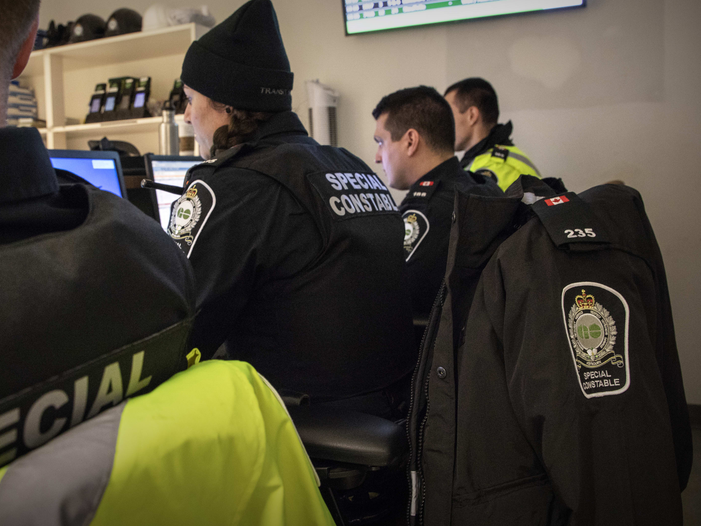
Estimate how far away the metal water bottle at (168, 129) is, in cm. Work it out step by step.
Edges: (169, 108), (169, 155)
Physical span ≈ 22.4 cm
Span in the image = 155 − 108 = 47 px
Focal length ≈ 550 px
Distance from the camera = focal length × physical span / span in the image = 550 × 22.4 / 47 = 262.1 cm
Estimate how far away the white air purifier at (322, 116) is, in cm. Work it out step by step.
Edges: (317, 79), (322, 144)
Physical span ≈ 35.3 cm
Span in the image = √((322 − 317)² + (144 − 79)²) = 65 px
Distance from the camera = focal length × physical span / span in the image = 550 × 35.3 / 65 = 298.7 cm
